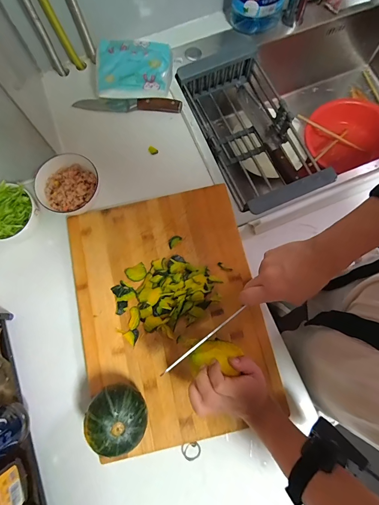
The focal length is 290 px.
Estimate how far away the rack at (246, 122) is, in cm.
64.2
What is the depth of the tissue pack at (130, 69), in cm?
58.5
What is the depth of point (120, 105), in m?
0.594
